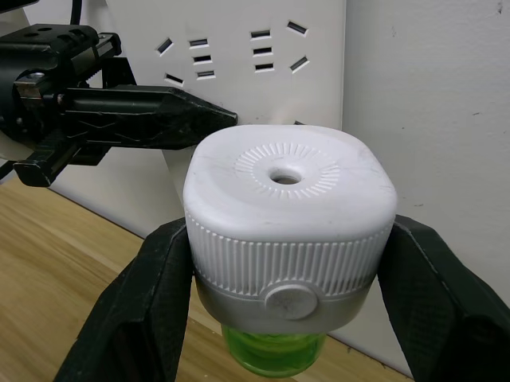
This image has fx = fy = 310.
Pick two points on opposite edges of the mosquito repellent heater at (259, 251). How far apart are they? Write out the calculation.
Actual size: about 4.9 cm
Opposite edges: (191, 251), (382, 251)
Size in the image = 382 - 191 = 191 px
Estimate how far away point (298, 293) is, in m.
0.075
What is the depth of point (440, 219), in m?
0.183
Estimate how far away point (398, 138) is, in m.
0.166
